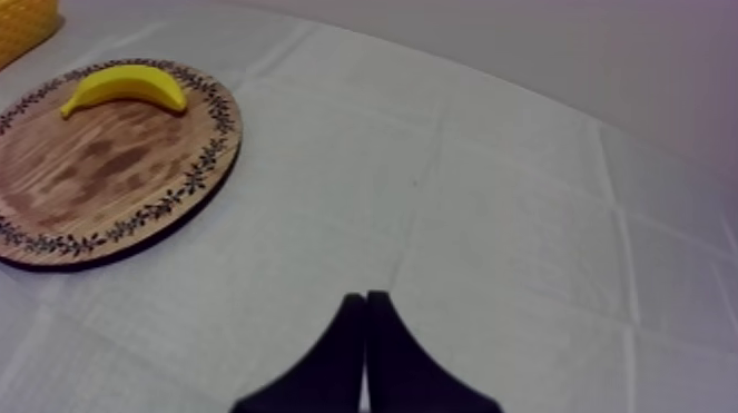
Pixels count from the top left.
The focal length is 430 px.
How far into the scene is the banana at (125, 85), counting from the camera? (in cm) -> 37.8 centimetres
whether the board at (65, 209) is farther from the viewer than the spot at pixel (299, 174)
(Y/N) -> N
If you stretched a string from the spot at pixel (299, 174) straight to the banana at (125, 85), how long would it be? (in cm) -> 21.0 centimetres
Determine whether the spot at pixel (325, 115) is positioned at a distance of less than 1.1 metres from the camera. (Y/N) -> Y
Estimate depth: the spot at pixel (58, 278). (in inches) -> 9.9 inches
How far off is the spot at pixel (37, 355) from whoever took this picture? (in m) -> 0.211 metres
